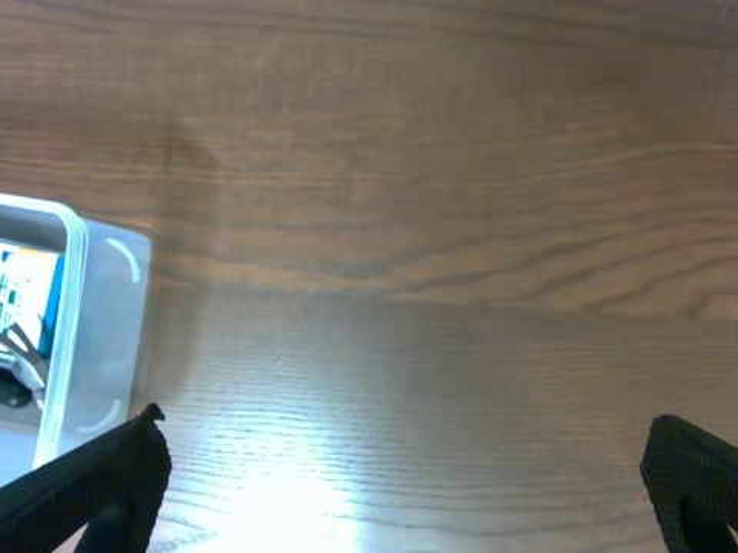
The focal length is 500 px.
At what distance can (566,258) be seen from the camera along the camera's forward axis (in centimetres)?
34.4

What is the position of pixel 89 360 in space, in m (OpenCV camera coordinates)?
(-0.179, 0.054, 0.331)

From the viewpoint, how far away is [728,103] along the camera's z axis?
12.98 inches

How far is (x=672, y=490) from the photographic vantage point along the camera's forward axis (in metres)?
0.080

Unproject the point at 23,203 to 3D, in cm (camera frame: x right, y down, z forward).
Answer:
(-22.8, -4.9, 34.4)

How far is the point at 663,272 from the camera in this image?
334 mm

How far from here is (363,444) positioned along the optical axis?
0.362 metres

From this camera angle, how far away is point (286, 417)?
0.370 metres

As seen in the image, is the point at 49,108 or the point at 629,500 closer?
the point at 629,500

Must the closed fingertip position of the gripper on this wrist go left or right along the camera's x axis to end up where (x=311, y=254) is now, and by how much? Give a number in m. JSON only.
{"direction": "left", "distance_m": 0.048}

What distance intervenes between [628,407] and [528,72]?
0.247 meters

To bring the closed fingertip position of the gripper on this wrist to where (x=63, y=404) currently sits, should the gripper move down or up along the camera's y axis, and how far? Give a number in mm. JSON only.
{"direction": "down", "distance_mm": 41}

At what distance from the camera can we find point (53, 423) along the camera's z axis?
0.301 metres

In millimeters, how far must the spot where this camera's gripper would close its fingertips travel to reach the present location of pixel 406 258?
270

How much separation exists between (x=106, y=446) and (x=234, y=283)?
30.1 cm

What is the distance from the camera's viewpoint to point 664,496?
8.3cm

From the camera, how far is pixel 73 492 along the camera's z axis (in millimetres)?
75

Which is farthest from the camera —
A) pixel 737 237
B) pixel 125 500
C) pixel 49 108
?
pixel 49 108

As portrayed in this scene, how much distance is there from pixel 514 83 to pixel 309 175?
162 mm

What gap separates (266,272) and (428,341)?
12.9 centimetres

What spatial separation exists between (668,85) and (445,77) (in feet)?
0.516

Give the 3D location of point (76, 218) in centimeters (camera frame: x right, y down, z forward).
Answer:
(-16.7, -3.3, 29.5)

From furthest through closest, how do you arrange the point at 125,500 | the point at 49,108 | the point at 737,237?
the point at 49,108, the point at 737,237, the point at 125,500

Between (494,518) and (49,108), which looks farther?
(49,108)

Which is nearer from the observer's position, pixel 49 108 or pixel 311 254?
pixel 311 254

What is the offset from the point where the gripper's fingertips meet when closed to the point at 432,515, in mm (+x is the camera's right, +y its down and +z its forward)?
(40, 136, 259)

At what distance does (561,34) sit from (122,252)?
1.135 ft
